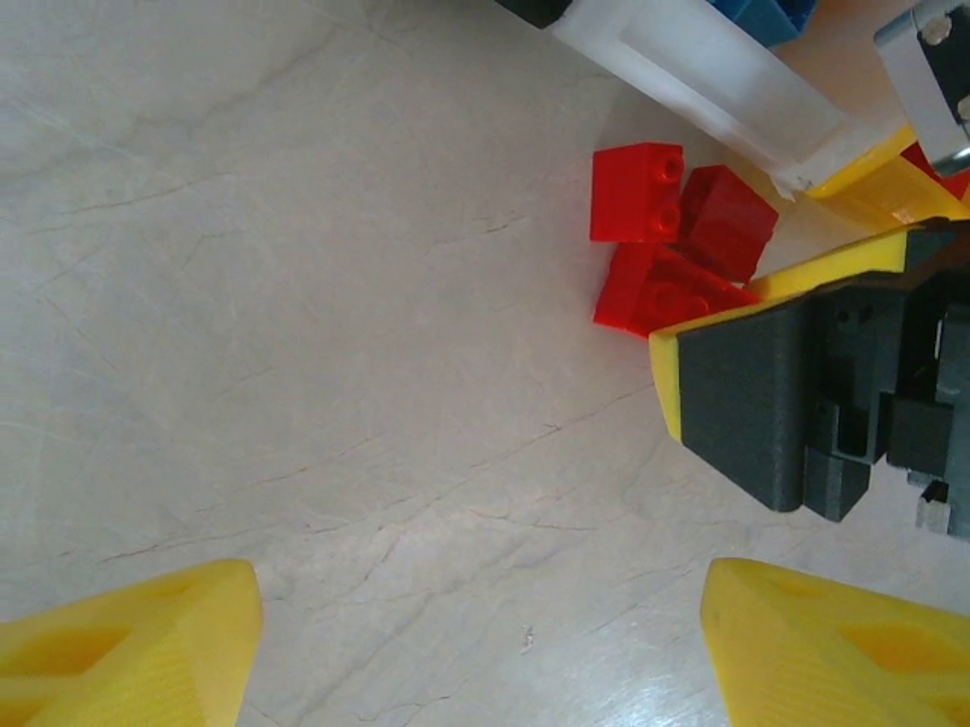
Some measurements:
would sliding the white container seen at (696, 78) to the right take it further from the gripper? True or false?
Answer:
True.
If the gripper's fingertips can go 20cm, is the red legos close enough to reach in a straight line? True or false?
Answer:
True.
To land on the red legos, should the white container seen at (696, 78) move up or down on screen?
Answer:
Down.
